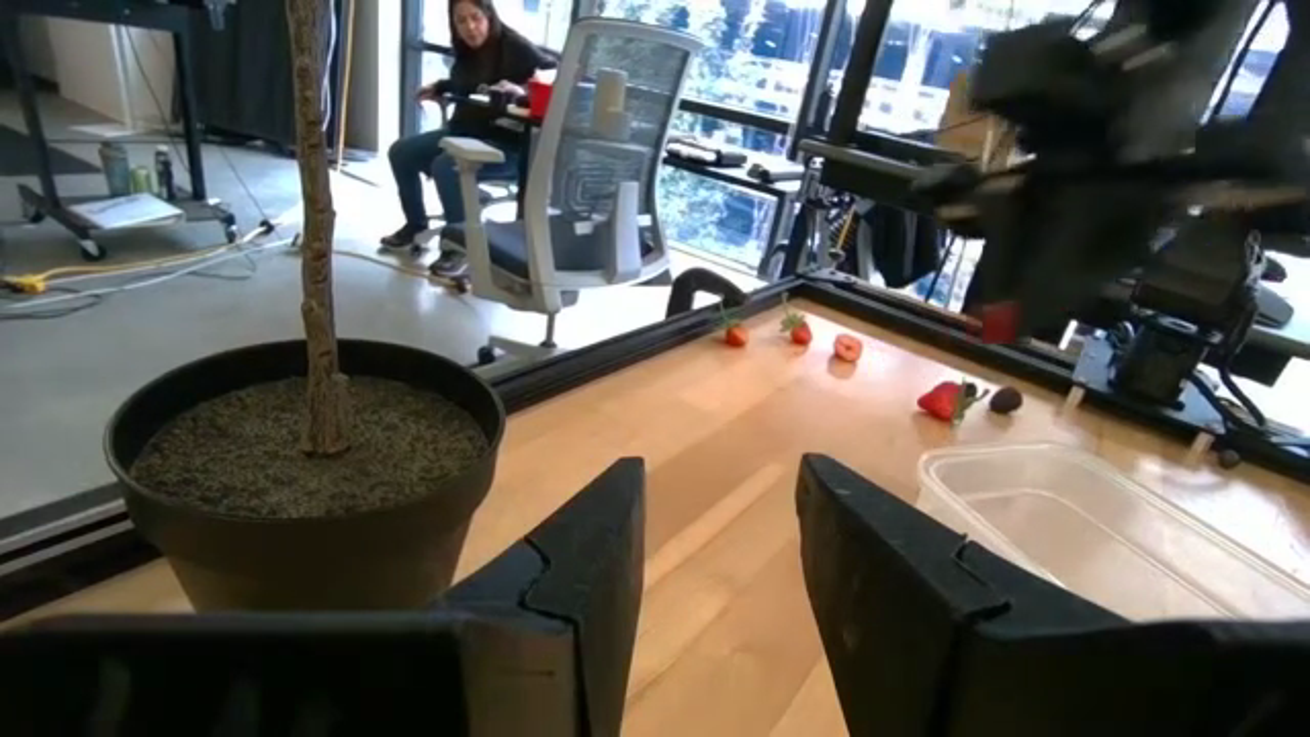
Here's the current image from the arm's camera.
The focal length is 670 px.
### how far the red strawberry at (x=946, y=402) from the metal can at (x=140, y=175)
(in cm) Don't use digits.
three hundred forty-three centimetres

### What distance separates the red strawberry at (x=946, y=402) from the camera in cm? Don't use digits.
fifty-six centimetres

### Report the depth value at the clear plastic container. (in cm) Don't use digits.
thirty-five centimetres

